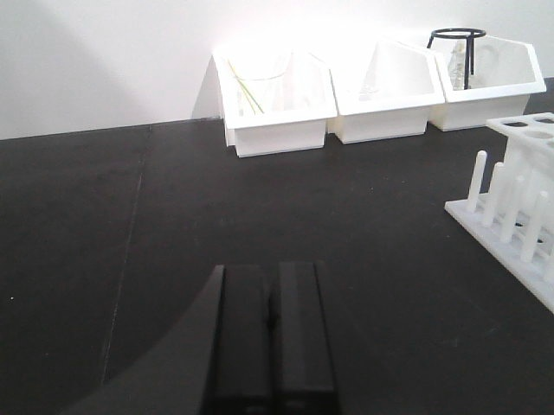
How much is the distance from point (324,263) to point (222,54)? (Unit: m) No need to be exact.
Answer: 0.49 m
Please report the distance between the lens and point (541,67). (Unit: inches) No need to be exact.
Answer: 35 in
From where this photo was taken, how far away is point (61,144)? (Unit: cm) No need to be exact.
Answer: 73 cm
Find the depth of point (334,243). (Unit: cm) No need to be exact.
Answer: 42 cm
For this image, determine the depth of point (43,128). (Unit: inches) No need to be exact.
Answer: 30 in
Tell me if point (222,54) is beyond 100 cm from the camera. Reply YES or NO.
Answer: NO
